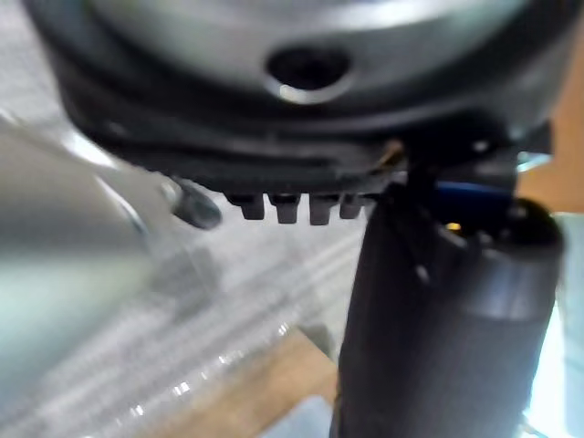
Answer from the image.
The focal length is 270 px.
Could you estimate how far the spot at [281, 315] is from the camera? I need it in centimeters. Somewhere near 78.0 cm.
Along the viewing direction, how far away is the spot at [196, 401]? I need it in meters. The camera is 0.633 m from the spot at [196, 401].
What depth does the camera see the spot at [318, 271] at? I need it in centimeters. 80.4 cm from the camera.
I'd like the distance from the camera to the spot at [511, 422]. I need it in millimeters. About 49 mm from the camera.
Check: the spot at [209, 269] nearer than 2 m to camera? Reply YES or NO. YES
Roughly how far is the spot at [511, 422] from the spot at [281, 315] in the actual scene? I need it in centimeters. Looks like 76.4 cm.
